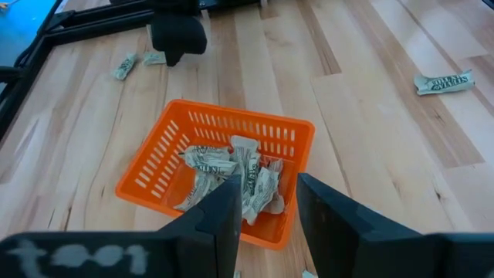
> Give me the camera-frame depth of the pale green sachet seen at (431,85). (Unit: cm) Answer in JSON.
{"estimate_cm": 28.8}
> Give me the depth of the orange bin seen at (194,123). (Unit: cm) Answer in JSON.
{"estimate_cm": 27.9}
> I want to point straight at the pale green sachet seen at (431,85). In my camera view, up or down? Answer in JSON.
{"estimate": "up"}
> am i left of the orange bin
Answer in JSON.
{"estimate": false}
